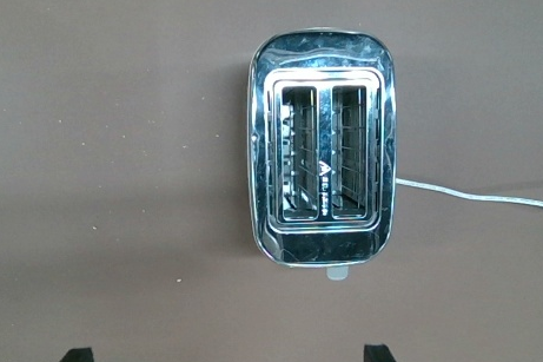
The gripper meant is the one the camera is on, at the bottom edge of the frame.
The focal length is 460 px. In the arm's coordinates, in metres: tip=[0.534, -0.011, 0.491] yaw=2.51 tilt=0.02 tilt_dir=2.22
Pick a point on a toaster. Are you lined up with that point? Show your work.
Toaster: pixel (324, 163)
Where the gripper would land: (240, 187)
Gap right in the picture ≈ 0.090 m
Gap up in the picture ≈ 0.045 m
Picture right, in the arm's axes = (cos(yaw), sin(yaw)) = (cos(2.51), sin(2.51)) = (-0.807, 0.590)
Picture up, in the arm's axes = (-sin(yaw), cos(yaw)) = (-0.590, -0.807)
Move = gap right * picture right + gap up * picture up = 0.090 * (-0.807, 0.590) + 0.045 * (-0.590, -0.807) = (-0.099, 0.017) m
Goal = tip + move = (0.534, -0.011) + (-0.099, 0.017) = (0.435, 0.006) m
Distance to move = sqrt((-0.099)^2 + 0.017^2) = 0.100 m
Lined up (within 0.02 m)? 0.100 >= 0.02, so no
